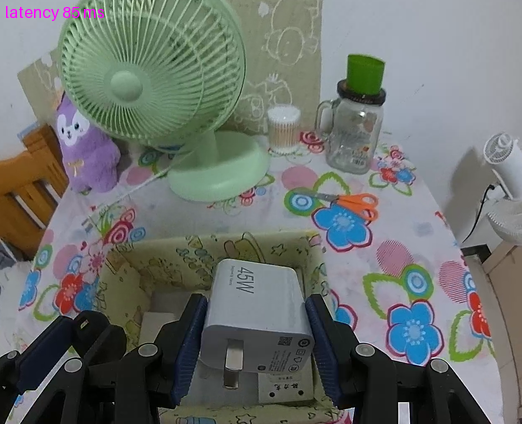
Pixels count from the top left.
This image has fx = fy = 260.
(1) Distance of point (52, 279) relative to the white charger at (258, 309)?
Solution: about 0.392 m
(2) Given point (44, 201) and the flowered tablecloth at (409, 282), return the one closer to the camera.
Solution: the flowered tablecloth at (409, 282)
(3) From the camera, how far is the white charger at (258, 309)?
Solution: about 0.100 m
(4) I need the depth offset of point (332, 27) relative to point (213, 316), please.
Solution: about 0.248 m
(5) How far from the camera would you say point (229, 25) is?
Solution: about 0.178 m
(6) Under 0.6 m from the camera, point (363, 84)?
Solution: yes
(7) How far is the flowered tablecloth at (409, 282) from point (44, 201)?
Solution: about 0.812 m
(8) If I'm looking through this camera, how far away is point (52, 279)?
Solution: about 0.301 m
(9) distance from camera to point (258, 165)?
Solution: about 0.404 m
